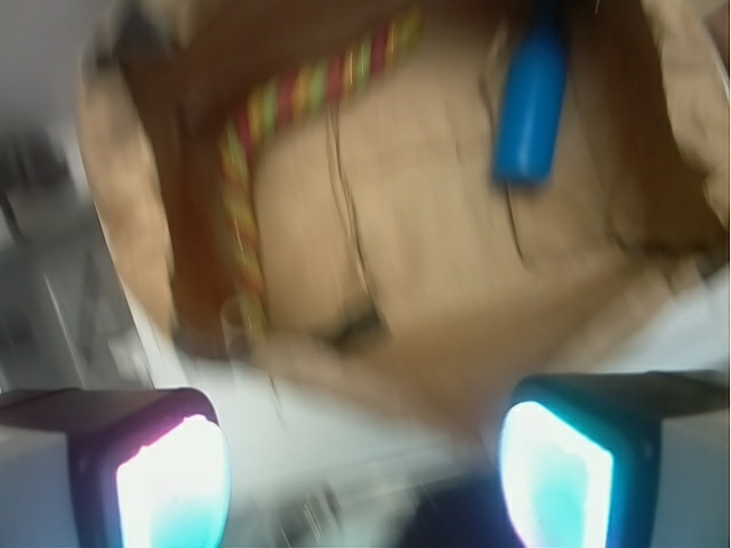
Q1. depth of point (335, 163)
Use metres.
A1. 0.247m

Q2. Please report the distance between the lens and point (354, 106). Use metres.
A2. 0.244m

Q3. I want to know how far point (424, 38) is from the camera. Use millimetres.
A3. 227mm

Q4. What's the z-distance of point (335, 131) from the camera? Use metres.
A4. 0.246m

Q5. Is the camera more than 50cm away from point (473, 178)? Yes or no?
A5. no

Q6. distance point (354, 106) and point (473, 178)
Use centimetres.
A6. 9.0cm

